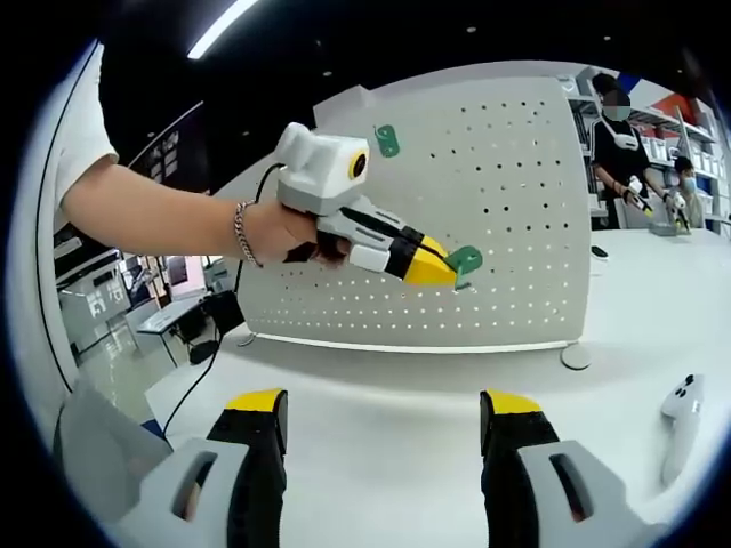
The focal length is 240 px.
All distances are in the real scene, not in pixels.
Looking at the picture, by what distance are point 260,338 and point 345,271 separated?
343mm

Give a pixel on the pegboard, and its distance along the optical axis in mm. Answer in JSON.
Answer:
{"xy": [491, 217], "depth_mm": 262}

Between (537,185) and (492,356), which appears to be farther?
(492,356)

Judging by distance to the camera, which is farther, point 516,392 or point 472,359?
point 472,359

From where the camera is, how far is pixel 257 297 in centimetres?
50.0

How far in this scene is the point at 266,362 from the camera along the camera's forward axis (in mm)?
436

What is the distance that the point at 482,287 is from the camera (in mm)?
298

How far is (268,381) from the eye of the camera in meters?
0.370

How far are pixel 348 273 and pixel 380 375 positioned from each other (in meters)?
0.163

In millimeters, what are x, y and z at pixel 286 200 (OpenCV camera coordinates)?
(-81, -71, 194)

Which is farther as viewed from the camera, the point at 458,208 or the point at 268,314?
the point at 268,314

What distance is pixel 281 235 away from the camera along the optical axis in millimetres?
207

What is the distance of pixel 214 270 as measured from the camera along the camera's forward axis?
129.90 inches

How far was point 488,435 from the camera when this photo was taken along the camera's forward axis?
0.236ft

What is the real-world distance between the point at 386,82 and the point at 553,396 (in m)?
3.410

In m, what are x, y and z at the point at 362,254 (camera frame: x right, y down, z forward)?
(-0.013, -0.022, 0.196)

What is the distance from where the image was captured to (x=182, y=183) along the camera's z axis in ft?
1.782

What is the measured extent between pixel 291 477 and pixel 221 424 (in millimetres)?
201
